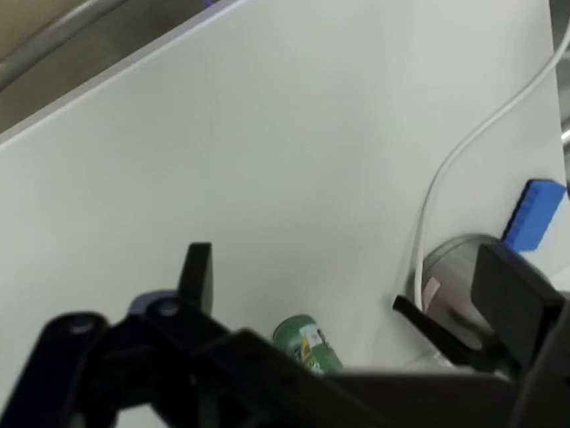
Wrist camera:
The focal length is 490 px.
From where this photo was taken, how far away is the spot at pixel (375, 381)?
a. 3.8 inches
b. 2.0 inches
a.
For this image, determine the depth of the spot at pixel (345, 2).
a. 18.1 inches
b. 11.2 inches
a.
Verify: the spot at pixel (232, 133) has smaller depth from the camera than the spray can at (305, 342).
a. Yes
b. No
a.
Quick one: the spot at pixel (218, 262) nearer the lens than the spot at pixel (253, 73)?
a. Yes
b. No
b.
